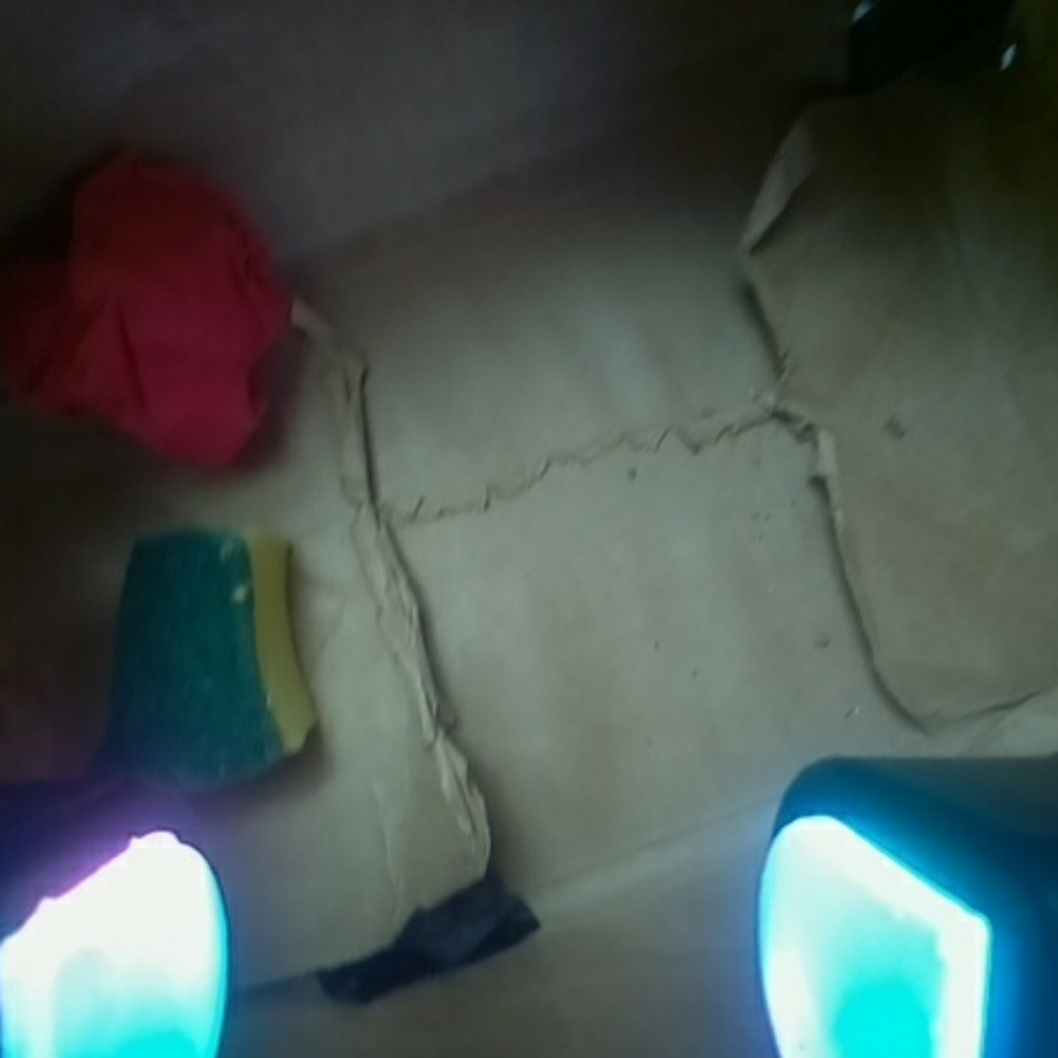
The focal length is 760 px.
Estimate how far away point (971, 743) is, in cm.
16.3
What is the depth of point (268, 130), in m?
0.158
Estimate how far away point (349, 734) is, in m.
0.173
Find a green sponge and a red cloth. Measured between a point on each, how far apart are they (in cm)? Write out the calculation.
Green sponge: at (210, 701), depth ≈ 14.9 cm
Red cloth: at (144, 333), depth ≈ 13.8 cm
Difference across the image ≈ 7.0 cm
Depth difference = 14.9 - 13.8 = 1.1 cm
Total distance = √(difference across the image² + depth difference²) = √(7.0² + 1.1²) = 7.1 cm
